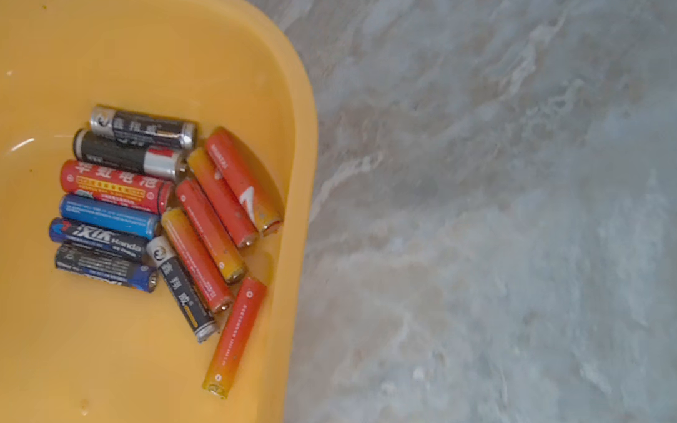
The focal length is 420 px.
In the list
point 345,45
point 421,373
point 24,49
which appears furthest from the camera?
point 345,45

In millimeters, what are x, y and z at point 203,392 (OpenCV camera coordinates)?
(-53, 67, 153)

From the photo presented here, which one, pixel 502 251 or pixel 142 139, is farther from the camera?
pixel 502 251

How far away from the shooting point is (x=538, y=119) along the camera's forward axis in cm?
23.2

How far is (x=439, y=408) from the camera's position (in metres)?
0.21

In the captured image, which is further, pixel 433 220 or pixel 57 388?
pixel 433 220

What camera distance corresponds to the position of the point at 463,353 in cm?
21.3

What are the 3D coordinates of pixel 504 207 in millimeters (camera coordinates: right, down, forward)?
(76, 1, 225)

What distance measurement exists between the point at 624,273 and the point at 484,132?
8.6 centimetres

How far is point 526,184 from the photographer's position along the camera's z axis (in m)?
0.23

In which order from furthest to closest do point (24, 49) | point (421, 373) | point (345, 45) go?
point (345, 45) → point (421, 373) → point (24, 49)

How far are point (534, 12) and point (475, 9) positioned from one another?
0.085ft

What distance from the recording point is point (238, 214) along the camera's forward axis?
0.553 feet

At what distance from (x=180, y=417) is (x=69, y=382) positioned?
0.166 ft

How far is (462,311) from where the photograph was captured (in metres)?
0.22

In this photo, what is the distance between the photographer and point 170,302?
16.5 centimetres

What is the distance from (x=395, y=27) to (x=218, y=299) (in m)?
0.16

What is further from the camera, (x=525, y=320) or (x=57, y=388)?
(x=525, y=320)

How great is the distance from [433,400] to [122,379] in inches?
5.83

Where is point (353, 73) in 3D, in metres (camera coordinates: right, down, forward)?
(0.005, -0.064, 0.239)

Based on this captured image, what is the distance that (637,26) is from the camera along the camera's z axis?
0.24 meters

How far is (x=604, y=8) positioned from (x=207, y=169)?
19.5cm

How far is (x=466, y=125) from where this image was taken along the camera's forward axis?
232 mm
